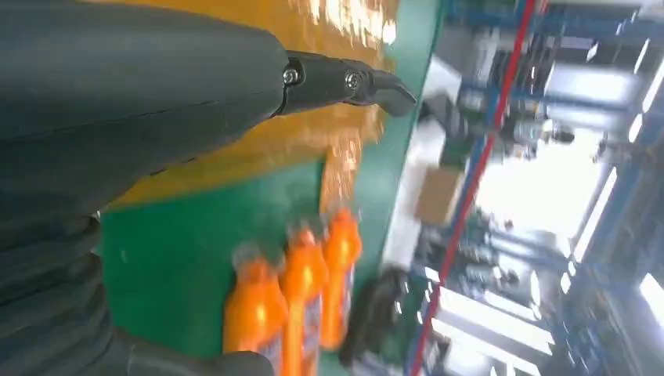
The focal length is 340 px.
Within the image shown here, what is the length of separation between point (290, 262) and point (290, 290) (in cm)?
3.8

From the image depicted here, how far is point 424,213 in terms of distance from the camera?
118.0 centimetres

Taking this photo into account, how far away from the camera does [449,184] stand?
45.86 inches

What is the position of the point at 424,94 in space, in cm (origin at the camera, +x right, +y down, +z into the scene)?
(22.3, -24.5, 85.6)

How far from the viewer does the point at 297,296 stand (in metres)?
0.460

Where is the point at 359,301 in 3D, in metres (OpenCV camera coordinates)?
(0.060, 0.292, 0.881)

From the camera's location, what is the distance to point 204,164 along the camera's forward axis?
31.7cm

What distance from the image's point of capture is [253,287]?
375 mm

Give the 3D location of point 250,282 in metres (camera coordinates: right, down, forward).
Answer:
(-0.096, 0.103, 0.375)

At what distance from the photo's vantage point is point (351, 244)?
53.4 cm

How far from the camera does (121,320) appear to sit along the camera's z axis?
28.8 centimetres

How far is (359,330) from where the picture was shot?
0.874 meters

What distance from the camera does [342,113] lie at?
1.638 ft
